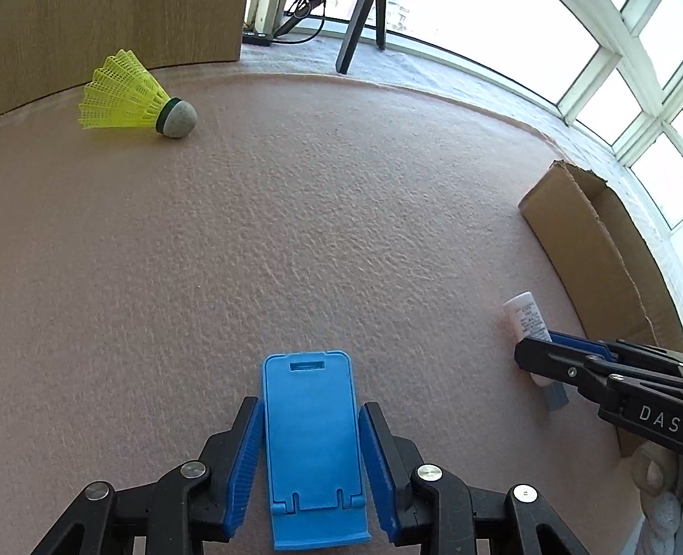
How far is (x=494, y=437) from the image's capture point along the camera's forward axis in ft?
0.48

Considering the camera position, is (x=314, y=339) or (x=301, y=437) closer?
(x=301, y=437)

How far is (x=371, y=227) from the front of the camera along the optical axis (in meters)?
0.19

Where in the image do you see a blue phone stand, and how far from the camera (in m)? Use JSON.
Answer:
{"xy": [313, 449], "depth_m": 0.108}

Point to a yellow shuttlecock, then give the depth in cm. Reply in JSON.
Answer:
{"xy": [128, 99], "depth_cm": 15.5}

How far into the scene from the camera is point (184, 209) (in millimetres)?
160

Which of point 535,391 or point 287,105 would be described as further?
point 287,105

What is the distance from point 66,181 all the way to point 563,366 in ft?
0.99

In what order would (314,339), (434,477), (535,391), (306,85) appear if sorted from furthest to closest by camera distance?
(306,85), (535,391), (314,339), (434,477)

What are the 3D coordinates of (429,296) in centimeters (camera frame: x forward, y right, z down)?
(17.9, 4.9, 1.0)

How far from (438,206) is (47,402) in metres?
0.26

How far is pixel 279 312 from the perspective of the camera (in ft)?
0.48

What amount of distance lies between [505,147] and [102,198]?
0.41 metres

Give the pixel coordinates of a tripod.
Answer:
(361,16)

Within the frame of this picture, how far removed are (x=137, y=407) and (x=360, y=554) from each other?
11.0cm

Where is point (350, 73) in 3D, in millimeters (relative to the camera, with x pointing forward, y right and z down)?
(332, 15, -240)

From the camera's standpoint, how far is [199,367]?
121 millimetres

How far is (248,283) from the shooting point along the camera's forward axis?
148 mm

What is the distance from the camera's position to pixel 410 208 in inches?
8.45

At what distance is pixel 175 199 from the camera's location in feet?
0.53
